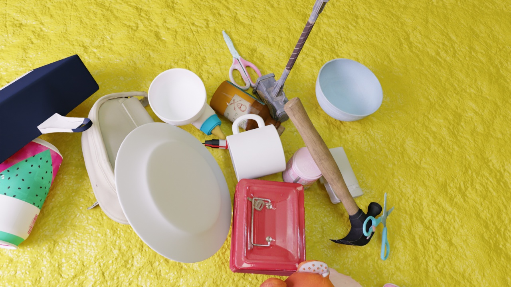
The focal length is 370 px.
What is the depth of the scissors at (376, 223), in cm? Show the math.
Edges: (386, 194), (380, 258)
True span parallel to the image plane ~ 12.4 cm
Span in the image = sqrt((386 - 380)**2 + (258 - 194)**2) = 64 px
Depth = focal length * true span / span in the image = 370 * 12.4 / 64 = 71.7 cm
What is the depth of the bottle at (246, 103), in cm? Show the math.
Edges: (214, 92), (281, 134)
True span parallel to the image plane ~ 16.2 cm
Span in the image = sqrt((281 - 214)**2 + (134 - 92)**2) = 79 px
Depth = focal length * true span / span in the image = 370 * 16.2 / 79 = 75.9 cm
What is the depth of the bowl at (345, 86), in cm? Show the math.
Edges: (315, 89), (382, 89)
True span parallel to the image plane ~ 15.0 cm
Span in the image = 382 - 315 = 67 px
Depth = focal length * true span / span in the image = 370 * 15.0 / 67 = 82.8 cm
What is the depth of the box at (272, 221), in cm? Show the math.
Edges: (267, 180), (267, 274)
True span parallel to the image plane ~ 16.5 cm
Span in the image = 274 - 180 = 94 px
Depth = focal length * true span / span in the image = 370 * 16.5 / 94 = 64.9 cm
